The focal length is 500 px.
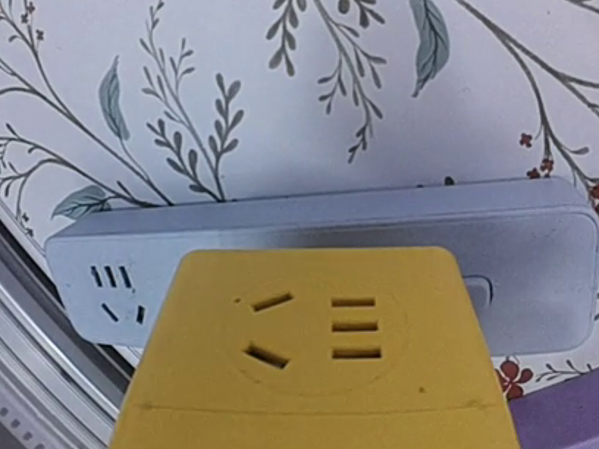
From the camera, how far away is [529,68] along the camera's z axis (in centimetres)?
12.0

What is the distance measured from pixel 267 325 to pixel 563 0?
0.11 m

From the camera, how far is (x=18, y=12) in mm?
156

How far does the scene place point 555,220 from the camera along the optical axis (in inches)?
4.31

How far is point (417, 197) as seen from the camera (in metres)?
0.13

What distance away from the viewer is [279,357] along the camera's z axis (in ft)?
0.25

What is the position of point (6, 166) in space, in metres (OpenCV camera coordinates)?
(-0.124, -0.023, 0.187)

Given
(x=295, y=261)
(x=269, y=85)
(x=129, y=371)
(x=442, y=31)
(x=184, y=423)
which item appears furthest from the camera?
(x=129, y=371)

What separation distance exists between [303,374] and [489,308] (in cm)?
6.9

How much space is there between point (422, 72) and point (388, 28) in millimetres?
15

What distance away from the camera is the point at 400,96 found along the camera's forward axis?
13.3cm

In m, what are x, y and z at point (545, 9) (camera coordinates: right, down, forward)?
(0.065, -0.056, 0.112)

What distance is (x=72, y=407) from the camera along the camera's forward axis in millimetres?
246

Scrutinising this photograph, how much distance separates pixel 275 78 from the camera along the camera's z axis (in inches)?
5.56

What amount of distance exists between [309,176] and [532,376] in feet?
0.34

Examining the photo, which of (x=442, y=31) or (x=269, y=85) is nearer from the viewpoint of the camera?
(x=442, y=31)

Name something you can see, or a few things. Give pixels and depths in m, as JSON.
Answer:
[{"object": "yellow cube-shaped plastic plug", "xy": [319, 391], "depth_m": 0.071}, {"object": "pale grey-blue plastic power strip", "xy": [541, 258], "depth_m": 0.114}]

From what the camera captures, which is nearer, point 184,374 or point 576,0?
point 184,374
